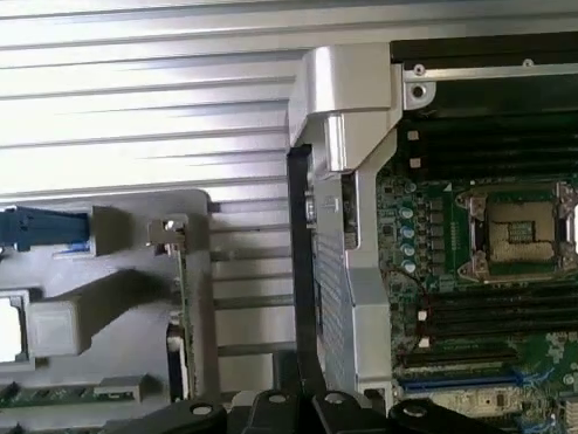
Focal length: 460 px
1. What's the straight distance from pixel (504,140) over to the ribbed desk at (96,80) in centimeters? Tell me briefly.
approx 32.8 centimetres
2. What's the straight distance from pixel (534,428) over to pixel (95,300) in centimeters? Tell me briefly.
approx 35.2 centimetres
3. What's the straight distance from pixel (114,386) over to pixel (191,243) in centimeters? Tell me briefly.
approx 12.5 centimetres
4. What's the straight distance from pixel (329,5) over to pixel (121,333) in centimeters? Tell me briefly.
approx 31.5 centimetres
5. Looking at this photo, what's the depth of the ribbed desk at (96,80) in centimeters? Tell me briefly.
36.8 centimetres or so.
6. How big is the depth gap between pixel (121,333) and pixel (95,300) in centimeters? Tell me briefly.
10.2 centimetres behind.
